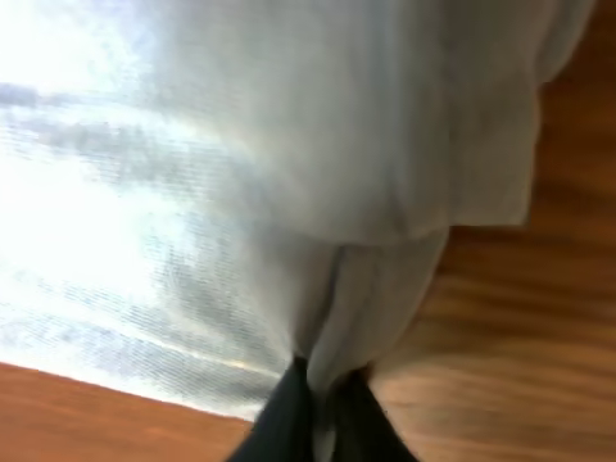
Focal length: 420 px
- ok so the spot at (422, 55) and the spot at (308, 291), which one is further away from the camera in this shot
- the spot at (308, 291)
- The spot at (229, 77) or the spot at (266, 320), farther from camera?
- the spot at (266, 320)
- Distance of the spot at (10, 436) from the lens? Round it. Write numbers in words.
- seventeen centimetres
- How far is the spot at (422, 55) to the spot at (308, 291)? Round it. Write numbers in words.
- four centimetres
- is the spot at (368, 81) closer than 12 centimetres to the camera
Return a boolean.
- true
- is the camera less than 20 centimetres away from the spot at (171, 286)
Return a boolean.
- true
